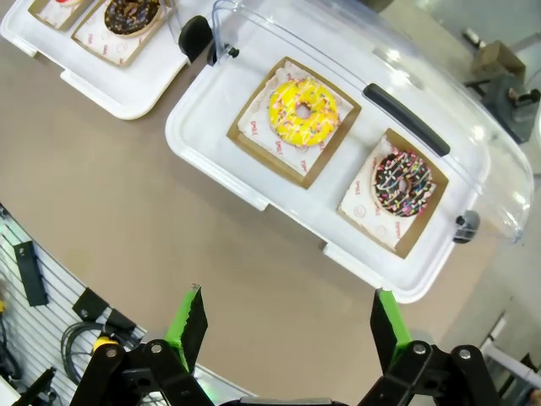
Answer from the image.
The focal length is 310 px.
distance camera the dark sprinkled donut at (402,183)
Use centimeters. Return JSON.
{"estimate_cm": 41.2}
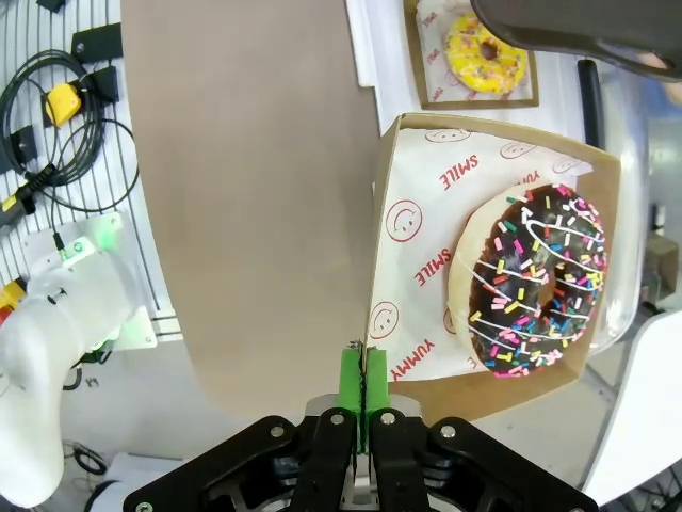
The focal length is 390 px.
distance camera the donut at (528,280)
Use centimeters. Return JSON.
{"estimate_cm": 15.3}
